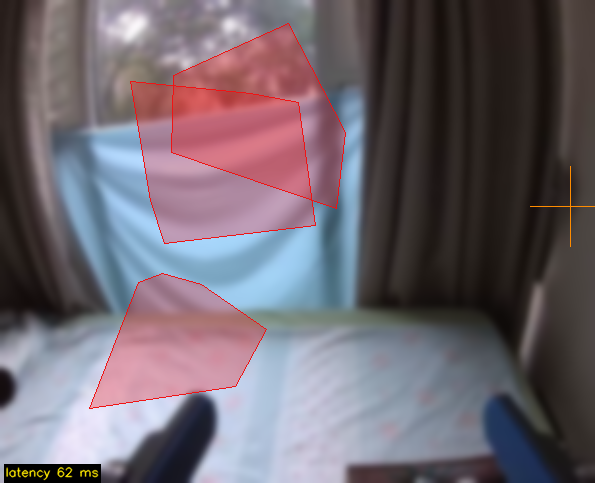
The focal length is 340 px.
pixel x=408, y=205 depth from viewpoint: 76.9 centimetres.
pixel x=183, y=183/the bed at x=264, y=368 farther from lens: Pixel x=183, y=183.
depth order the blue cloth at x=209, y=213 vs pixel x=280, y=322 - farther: The blue cloth at x=209, y=213.
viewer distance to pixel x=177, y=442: 7.9 centimetres.
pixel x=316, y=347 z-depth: 73.0 centimetres.
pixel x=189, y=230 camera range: 103.6 centimetres.
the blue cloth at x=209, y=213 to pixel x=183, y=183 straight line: 12.5 centimetres.
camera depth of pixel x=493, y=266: 80.1 centimetres.
